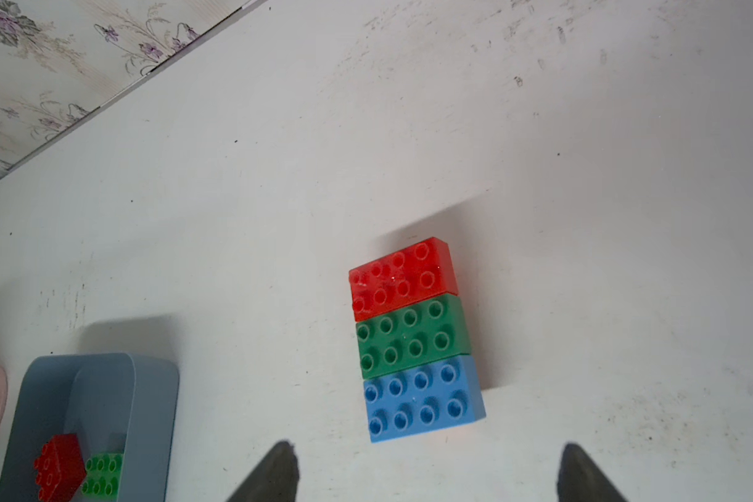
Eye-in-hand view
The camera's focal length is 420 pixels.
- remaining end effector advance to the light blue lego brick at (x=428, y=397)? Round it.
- 10 cm
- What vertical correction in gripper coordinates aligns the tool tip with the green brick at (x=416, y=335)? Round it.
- Down by 7 cm
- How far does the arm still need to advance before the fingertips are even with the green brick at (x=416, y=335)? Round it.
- 12 cm
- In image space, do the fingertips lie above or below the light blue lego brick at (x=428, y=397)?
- Below
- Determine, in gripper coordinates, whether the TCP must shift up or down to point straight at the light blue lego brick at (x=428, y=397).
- Down
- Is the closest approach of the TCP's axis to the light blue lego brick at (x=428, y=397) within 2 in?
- No
